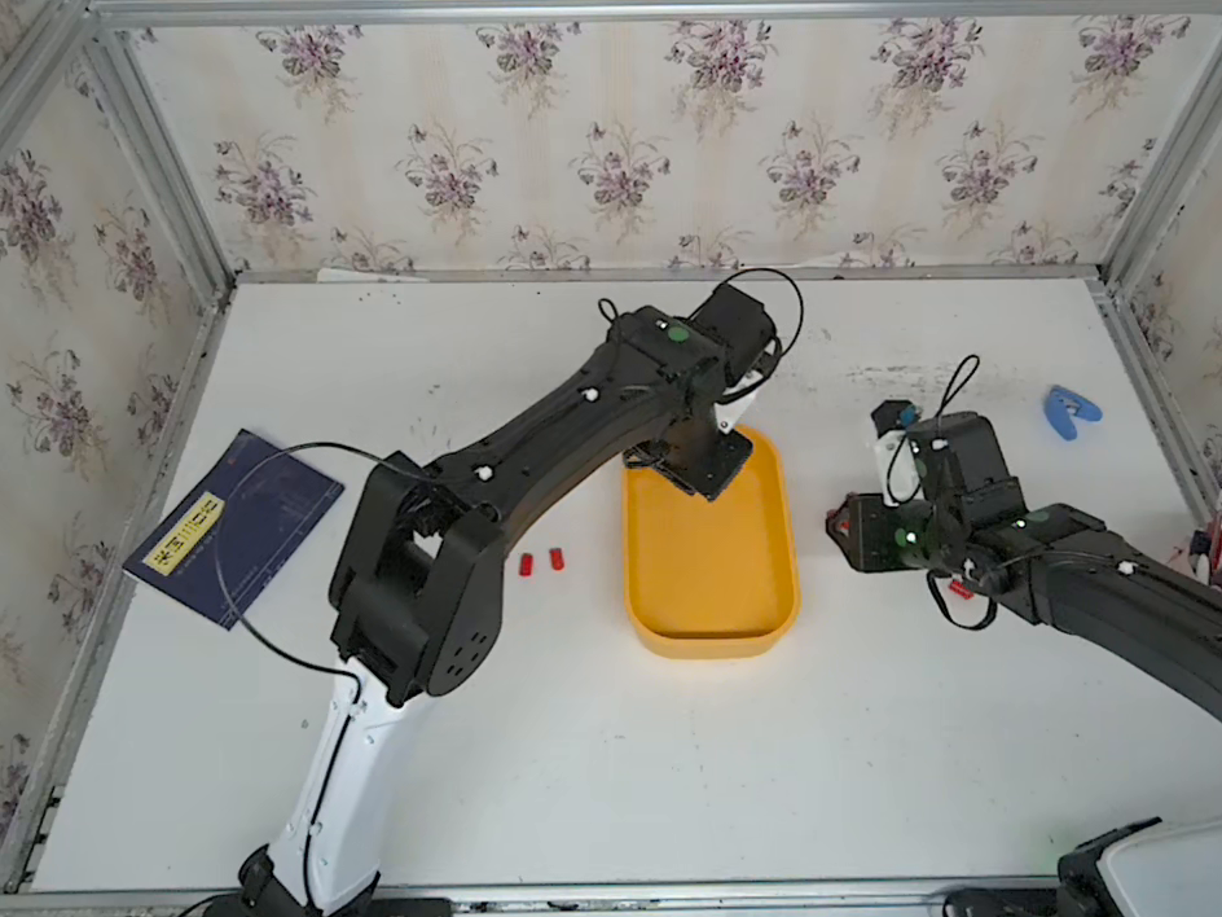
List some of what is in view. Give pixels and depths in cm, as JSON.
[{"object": "dark blue booklet", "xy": [215, 553], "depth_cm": 96.2}, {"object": "blue plastic clip", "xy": [1059, 402], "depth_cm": 108.5}]
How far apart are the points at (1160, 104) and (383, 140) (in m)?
0.90
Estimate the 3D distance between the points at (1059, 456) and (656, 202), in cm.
55.8
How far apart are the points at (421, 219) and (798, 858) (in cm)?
83.2
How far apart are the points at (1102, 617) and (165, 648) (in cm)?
83.6
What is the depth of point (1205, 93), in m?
1.05
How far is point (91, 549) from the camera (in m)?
0.99
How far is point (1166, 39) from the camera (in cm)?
102.9
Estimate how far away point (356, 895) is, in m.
0.65
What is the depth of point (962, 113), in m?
1.11
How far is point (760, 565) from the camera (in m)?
0.97
